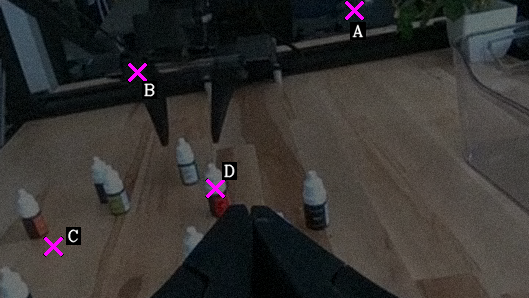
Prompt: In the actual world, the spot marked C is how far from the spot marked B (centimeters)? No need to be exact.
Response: about 18 cm

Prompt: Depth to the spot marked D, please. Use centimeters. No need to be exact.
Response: about 41 cm

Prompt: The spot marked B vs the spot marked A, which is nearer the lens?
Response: the spot marked B

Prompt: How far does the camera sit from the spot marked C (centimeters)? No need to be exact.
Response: about 42 cm

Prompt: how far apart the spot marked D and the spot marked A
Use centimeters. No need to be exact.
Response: about 230 cm

